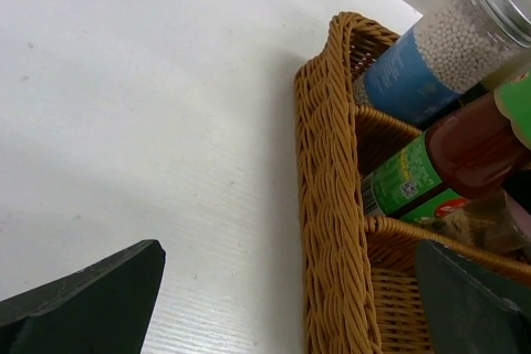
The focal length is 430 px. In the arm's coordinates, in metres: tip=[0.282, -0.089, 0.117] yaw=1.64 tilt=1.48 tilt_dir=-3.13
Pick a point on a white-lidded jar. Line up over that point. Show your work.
White-lidded jar: at (489, 19)
Going straight down, the gripper lands at: (180, 327)
Offset right in the image ≈ 0.105 m
Offset up in the image ≈ 0.156 m
Image right, in the arm's axes = (cos(yaw), sin(yaw)) = (cos(1.64), sin(1.64)) = (-0.069, 0.998)
Image up, in the arm's axes = (-sin(yaw), cos(yaw)) = (-0.998, -0.069)
Move = offset right · image right + offset up · image up = 0.105 · (-0.069, 0.998) + 0.156 · (-0.998, -0.069) = (-0.163, 0.094) m
New position = tip + move = (0.282, -0.089) + (-0.163, 0.094) = (0.119, 0.005) m
Distance to move = √((-0.163)² + 0.094²) = 0.188 m
Lined up already (within 0.02 m)? 0.188 ≥ 0.02, so no
